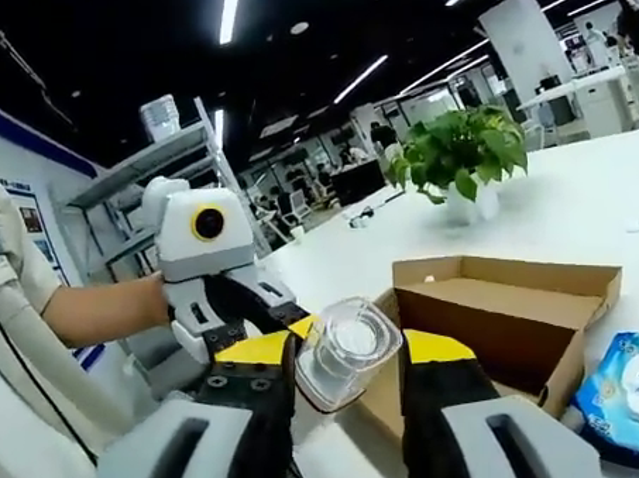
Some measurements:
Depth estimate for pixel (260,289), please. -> Roughly 21.3 cm
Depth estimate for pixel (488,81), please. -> Roughly 453.1 cm
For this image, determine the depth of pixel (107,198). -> Roughly 249.3 cm
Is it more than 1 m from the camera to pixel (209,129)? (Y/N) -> Y
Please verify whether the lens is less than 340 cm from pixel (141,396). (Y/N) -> Y
